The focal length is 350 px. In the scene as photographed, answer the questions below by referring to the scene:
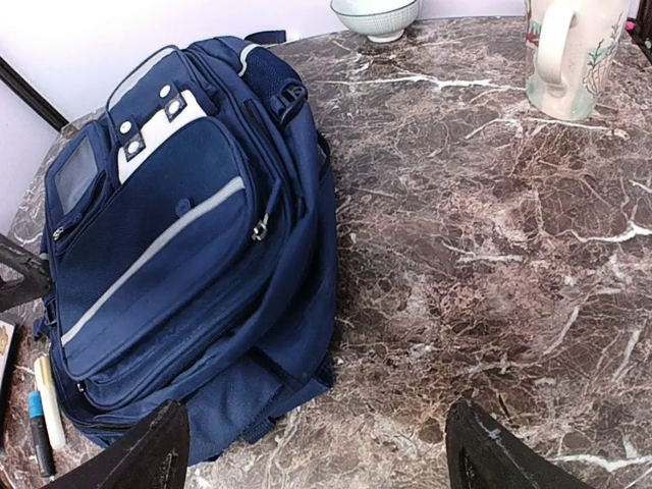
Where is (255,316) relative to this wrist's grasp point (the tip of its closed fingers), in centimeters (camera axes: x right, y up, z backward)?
(-3.6, 1.1, -10.4)

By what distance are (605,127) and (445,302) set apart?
0.234 metres

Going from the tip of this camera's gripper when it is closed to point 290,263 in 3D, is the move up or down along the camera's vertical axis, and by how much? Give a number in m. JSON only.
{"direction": "up", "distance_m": 0.041}

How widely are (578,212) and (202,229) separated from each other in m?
0.278

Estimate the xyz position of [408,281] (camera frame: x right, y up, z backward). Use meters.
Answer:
(0.065, -0.026, -0.243)

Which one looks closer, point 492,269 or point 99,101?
point 492,269

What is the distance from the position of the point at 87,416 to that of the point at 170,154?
0.234 meters

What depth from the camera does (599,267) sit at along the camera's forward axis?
19.4 centimetres

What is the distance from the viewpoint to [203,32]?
469 mm

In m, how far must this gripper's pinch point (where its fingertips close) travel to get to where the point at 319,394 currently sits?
0.134

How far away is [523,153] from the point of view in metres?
0.255

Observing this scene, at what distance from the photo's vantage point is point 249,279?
0.673 feet

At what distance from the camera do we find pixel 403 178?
0.927 feet

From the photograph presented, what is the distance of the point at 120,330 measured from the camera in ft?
0.733

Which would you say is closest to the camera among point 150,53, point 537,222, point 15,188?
point 537,222

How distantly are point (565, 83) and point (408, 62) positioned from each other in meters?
0.182

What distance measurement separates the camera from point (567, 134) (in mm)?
247

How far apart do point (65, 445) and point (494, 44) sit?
0.662 meters

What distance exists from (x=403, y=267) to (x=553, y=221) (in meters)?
0.123

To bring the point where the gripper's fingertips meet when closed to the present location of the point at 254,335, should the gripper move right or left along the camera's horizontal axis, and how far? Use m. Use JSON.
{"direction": "left", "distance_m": 0.037}

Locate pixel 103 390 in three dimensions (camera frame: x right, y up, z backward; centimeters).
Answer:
(-17.0, -11.6, -22.6)

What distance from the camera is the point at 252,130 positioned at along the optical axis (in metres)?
0.259

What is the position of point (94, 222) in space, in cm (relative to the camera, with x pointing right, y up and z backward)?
(-21.8, 2.2, -29.4)

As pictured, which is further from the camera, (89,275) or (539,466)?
(89,275)

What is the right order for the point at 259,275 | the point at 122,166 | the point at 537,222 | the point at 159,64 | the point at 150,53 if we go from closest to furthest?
the point at 259,275 → the point at 537,222 → the point at 122,166 → the point at 159,64 → the point at 150,53

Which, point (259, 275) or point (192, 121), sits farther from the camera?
point (192, 121)

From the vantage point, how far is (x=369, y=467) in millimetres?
193
